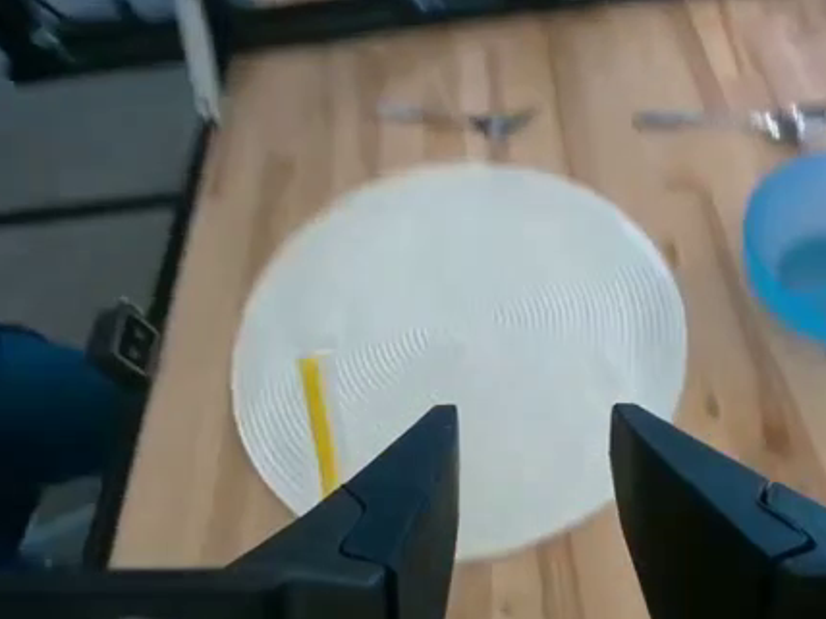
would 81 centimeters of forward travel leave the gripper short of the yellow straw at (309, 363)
No.
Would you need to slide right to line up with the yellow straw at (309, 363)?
No.
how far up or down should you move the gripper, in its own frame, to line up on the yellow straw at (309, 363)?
Down by 14.7 centimeters.
